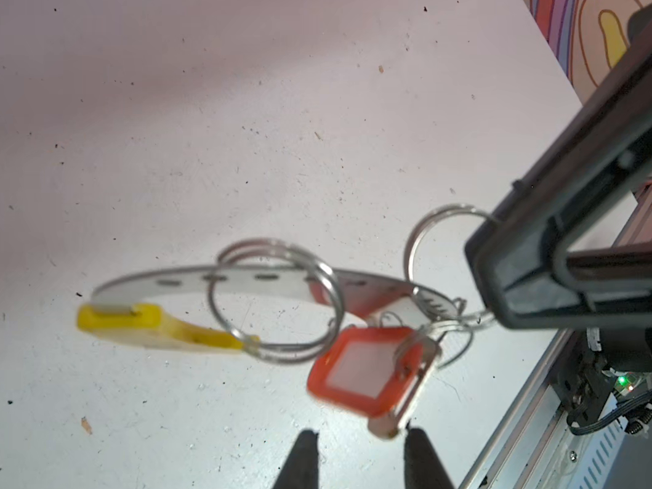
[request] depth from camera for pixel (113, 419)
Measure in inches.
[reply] Somewhere near 10.2 in.
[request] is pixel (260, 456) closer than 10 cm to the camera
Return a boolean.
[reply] False
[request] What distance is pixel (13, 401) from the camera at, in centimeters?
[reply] 24.3 cm, roughly.
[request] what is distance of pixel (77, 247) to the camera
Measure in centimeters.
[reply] Somewhere near 26.9 cm.
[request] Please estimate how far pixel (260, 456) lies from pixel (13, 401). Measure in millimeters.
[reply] Somewhere around 142 mm.
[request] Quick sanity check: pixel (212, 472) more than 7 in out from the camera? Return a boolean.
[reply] True
